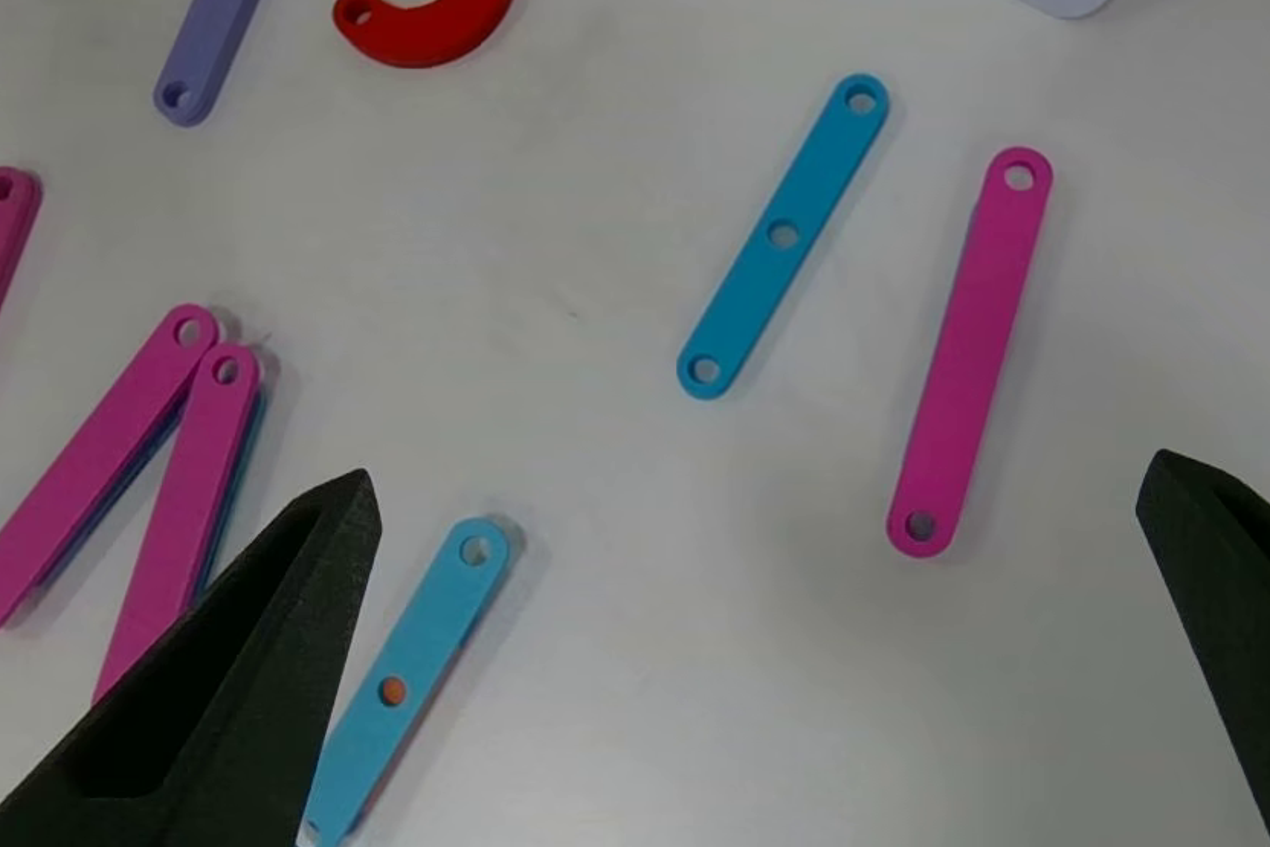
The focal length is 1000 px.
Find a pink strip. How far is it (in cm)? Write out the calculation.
Position in the image: (951, 418)
Opposite edges: (913, 556), (1026, 148)
Size in pixels = √((1026 - 913)² + (556 - 148)²) = 423 px
True size ≈ 13.3 cm
Depth = focal length · true size / size in pixels = 1000 · 13.3 / 423 = 31.4 cm
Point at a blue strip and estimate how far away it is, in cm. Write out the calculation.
Position in the image: (841, 136)
Opposite edges: (691, 395), (876, 79)
Size in pixels = √((876 - 691)² + (395 - 79)²) = 366 px
True size ≈ 12.1 cm
Depth = focal length · true size / size in pixels = 1000 · 12.1 / 366 = 33.1 cm
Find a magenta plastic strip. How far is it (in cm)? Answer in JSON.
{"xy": [75, 487], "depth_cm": 32.3}
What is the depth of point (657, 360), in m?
0.322
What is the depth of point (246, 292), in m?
0.339
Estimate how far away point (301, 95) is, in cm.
34.7
